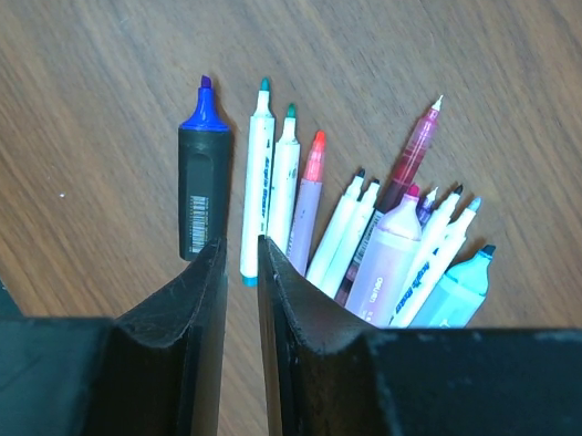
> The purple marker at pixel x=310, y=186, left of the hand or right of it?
Right.
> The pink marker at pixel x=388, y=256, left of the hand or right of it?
Right.
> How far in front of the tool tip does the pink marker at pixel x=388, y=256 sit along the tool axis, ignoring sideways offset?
3.1 centimeters.
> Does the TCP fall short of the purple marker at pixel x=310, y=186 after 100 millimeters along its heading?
Nope.
